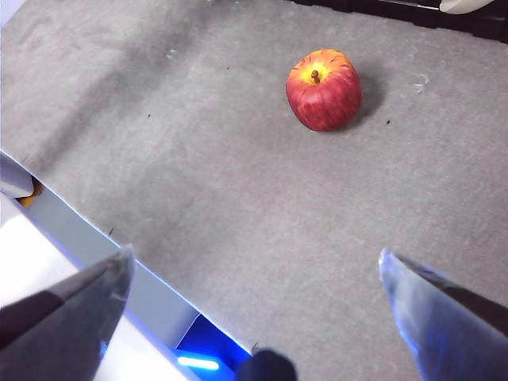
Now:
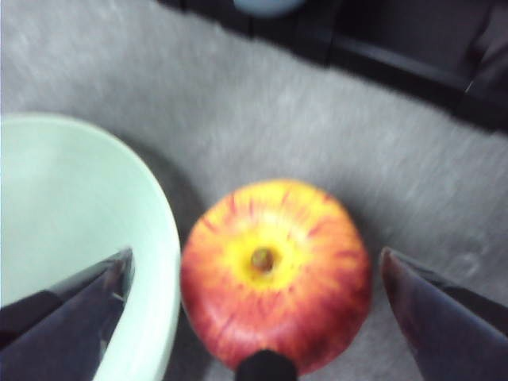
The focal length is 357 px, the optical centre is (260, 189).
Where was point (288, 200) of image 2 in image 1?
[323, 52]
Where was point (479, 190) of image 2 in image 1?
[426, 55]
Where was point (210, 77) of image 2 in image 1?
[291, 28]
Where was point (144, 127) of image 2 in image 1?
[261, 57]
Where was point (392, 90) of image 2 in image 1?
[385, 16]
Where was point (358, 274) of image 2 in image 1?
[348, 70]
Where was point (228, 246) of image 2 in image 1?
[303, 72]
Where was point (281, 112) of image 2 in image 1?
[327, 38]
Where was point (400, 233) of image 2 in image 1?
[386, 80]
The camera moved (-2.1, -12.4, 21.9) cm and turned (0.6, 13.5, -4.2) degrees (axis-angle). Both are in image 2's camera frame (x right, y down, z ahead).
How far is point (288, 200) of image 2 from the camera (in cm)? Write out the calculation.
Match in image 1: (323, 52)
Lens distortion: small
With the camera's turn undone = (323, 52) rotated by (-0.6, -13.5, 4.2) degrees = (248, 60)
Shift in y = 60 − 200 = -140 px
Pixels from centre = 60 − 189 = -129 px
Depth = (focal length × move down − pixels from centre × move ahead) ÷ shift = (357 × (-12.4) − (-129) × 21.9) ÷ (-140) = (-4426.8 − (-2825.1)) ÷ (-140) = -1601.7 ÷ (-140) = 11.4 cm
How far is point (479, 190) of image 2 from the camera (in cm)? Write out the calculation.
Match in image 1: (426, 55)
Lens distortion: small
With the camera's turn undone = (426, 55) rotated by (-0.6, -13.5, 4.2) degrees = (340, 78)
Shift in x = 340 − 479 = -139 px
Pixels from centre = 340 − 260 = 80 px
Depth = (focal length × move right − pixels from centre × move ahead) ÷ shift = (357 × (-2.1) − 80 × 21.9) ÷ (-139) = (-749.7 − 1752) ÷ (-139) = -2501.7 ÷ (-139) = 18.0 cm
